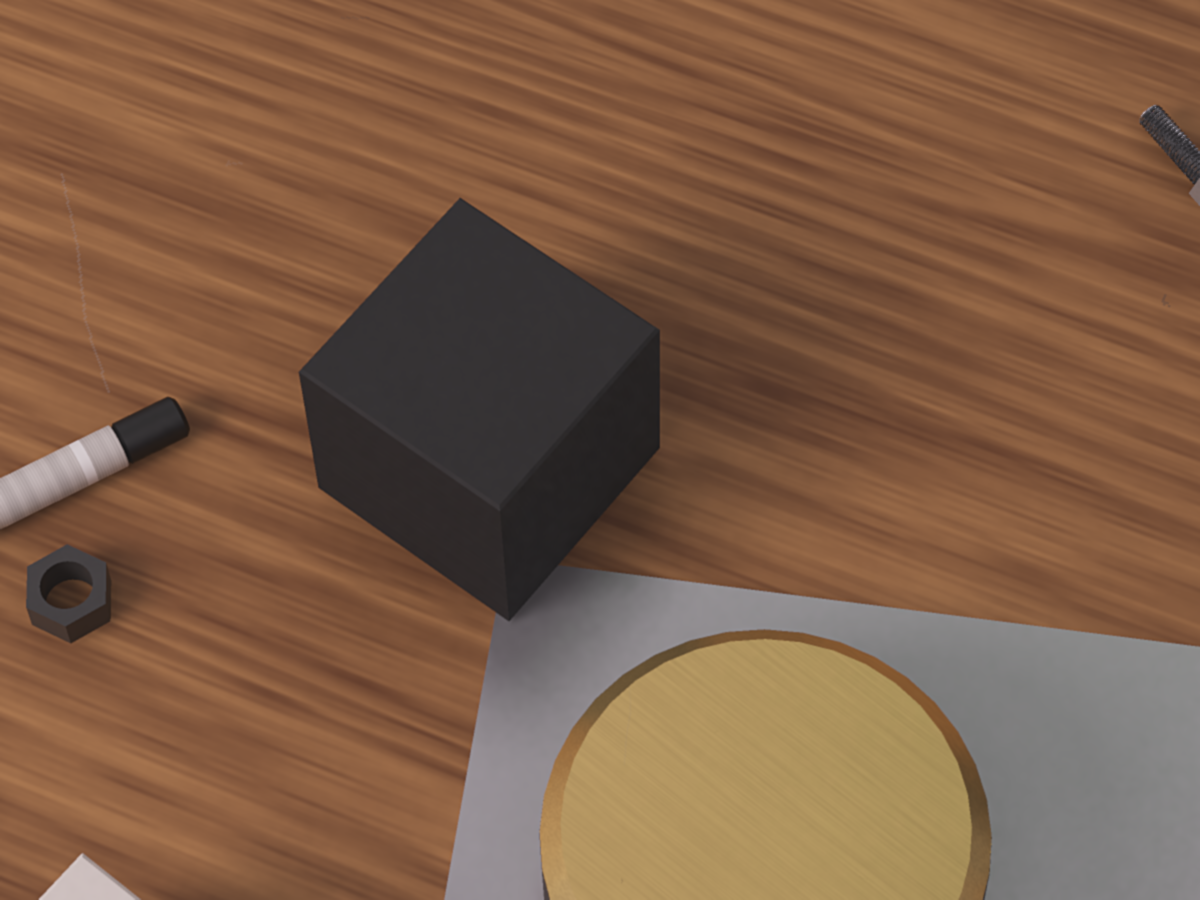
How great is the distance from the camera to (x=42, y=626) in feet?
2.559

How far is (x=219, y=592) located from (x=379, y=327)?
2.77 inches

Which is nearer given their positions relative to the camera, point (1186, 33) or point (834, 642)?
point (834, 642)

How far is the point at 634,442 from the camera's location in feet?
2.563

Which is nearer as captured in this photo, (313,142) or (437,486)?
(437,486)

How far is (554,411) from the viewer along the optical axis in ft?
2.445

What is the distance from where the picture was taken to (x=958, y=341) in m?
0.811

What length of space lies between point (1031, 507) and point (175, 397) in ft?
0.590

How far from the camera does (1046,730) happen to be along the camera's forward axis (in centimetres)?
76.7

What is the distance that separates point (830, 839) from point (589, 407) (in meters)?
0.097

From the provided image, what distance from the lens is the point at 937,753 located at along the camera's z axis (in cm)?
72.7

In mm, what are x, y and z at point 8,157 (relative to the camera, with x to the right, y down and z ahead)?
(-129, -64, 836)

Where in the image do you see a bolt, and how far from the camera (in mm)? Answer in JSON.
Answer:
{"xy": [1174, 144], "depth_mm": 826}

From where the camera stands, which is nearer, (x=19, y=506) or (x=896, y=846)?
(x=896, y=846)

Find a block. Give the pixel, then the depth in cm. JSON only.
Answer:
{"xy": [484, 407], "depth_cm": 74.6}

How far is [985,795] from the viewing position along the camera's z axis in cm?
72.7

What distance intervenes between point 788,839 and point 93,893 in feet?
0.425

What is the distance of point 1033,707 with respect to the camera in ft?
2.524

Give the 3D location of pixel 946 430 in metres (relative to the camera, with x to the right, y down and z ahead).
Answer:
(0.072, -0.004, 0.801)
